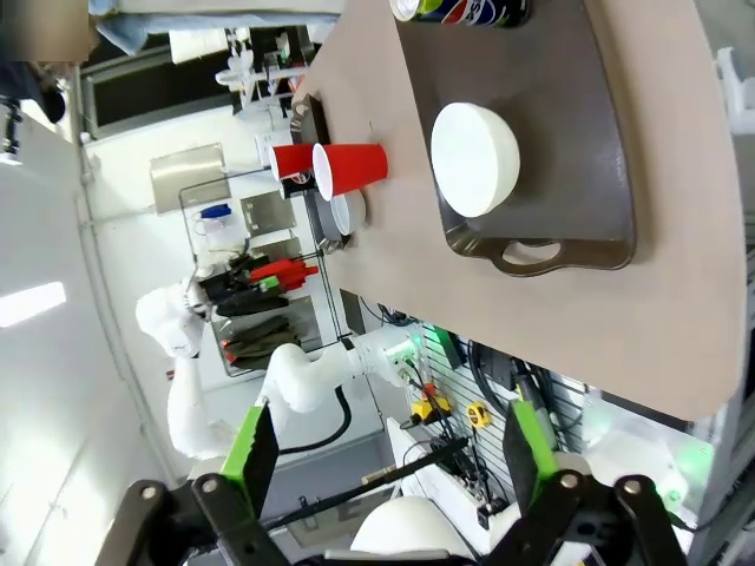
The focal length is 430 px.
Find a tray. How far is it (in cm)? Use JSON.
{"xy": [538, 73], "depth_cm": 33.3}
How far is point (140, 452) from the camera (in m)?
3.876
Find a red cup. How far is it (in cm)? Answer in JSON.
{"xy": [345, 168], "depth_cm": 66.2}
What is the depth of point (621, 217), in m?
0.306
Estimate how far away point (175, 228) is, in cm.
423.8
